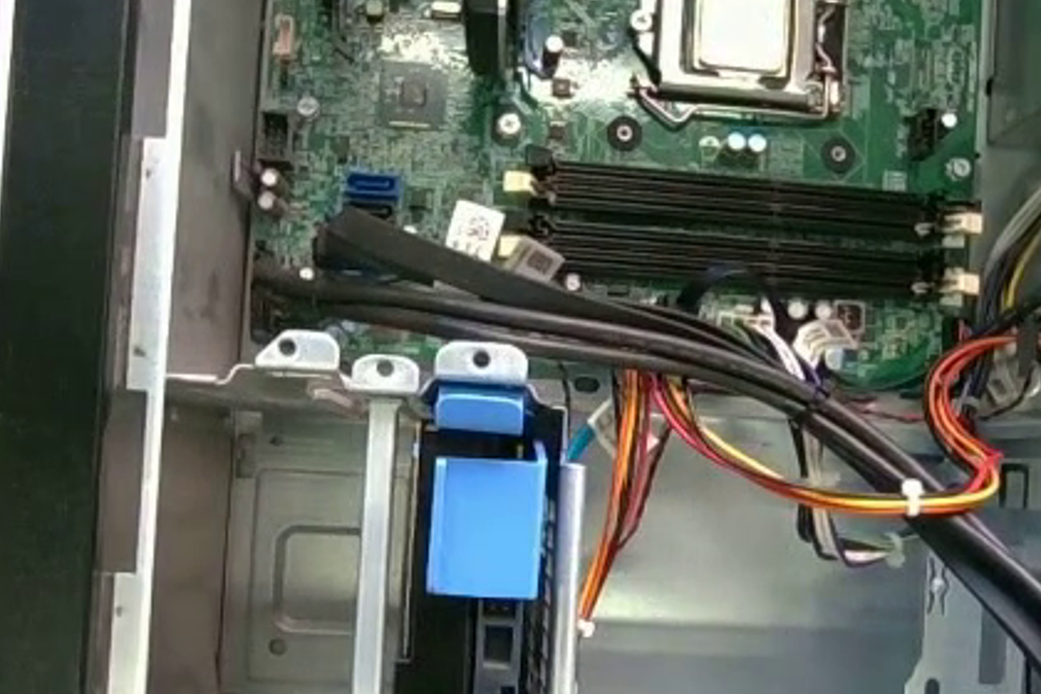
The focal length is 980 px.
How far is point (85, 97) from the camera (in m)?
0.16
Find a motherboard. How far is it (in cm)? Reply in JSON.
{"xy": [635, 73], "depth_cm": 33.2}
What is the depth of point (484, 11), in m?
0.26
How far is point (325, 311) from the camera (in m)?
0.28
